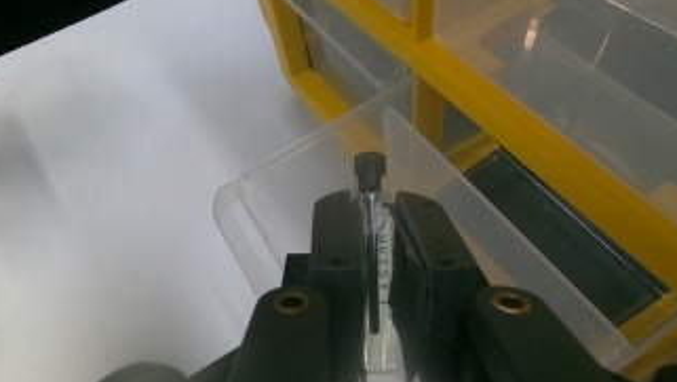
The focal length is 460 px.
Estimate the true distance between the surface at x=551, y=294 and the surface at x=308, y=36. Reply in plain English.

Straight-line distance, the surface at x=551, y=294 to the surface at x=308, y=36: 8 inches.

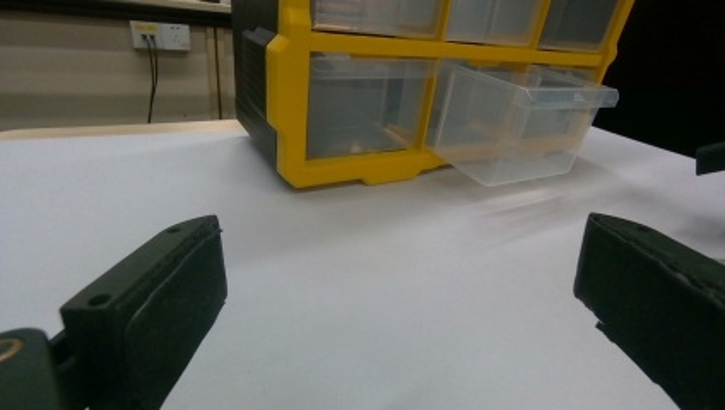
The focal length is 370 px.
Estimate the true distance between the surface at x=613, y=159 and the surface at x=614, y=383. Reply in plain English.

Straight-line distance, the surface at x=613, y=159 to the surface at x=614, y=383: 16 inches.

